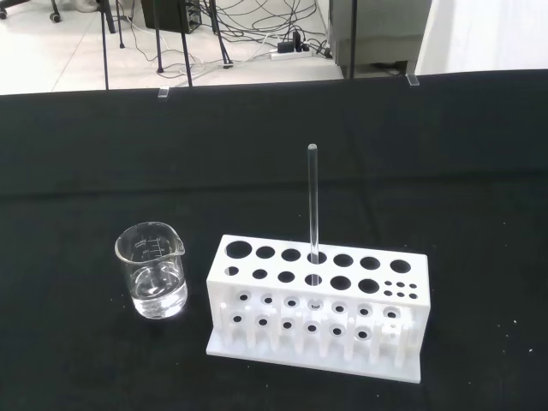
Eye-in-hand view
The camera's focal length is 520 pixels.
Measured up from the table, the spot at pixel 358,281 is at 8.9 centimeters.
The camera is 49.9 centimeters above the table.
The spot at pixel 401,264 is 7.9 centimeters above the table.
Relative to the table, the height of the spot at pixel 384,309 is 7.2 centimeters.
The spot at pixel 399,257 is 8.9 centimeters above the table.
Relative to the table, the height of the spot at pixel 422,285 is 8.8 centimeters.
